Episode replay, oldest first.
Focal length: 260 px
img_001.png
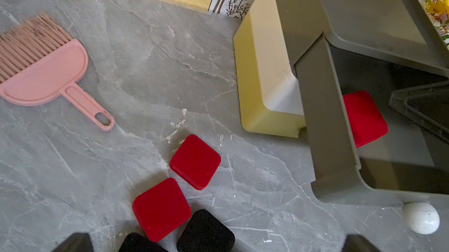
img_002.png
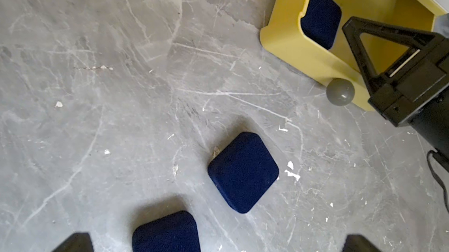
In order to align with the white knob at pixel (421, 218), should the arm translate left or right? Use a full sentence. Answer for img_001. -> Horizontally, the white knob at pixel (421, 218) is offset from the gripper to the right.
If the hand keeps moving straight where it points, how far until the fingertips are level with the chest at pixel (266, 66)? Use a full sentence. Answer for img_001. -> The gripper's remaining advance to be level with the chest at pixel (266, 66) is 0.300 metres.
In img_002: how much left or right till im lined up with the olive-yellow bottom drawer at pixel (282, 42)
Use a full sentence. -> Measured sideways from the fingers, the position of the olive-yellow bottom drawer at pixel (282, 42) is 0.070 metres to the right.
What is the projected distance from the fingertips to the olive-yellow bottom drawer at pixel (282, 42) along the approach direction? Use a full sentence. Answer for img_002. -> Ignoring sideways offset, the olive-yellow bottom drawer at pixel (282, 42) is ahead of the fingertips along the approach axis by 0.195 metres.
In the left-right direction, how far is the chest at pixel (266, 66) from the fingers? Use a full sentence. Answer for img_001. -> The left/right displacement of the chest at pixel (266, 66) relative to the tool tip is 0.078 metres to the right.
